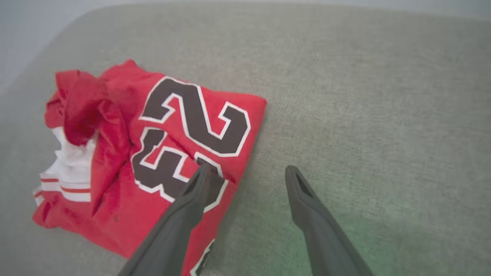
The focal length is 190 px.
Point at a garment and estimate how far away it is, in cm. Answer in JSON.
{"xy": [140, 124], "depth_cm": 13.0}
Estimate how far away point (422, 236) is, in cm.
11.2
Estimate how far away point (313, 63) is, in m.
0.18
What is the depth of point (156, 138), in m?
0.12
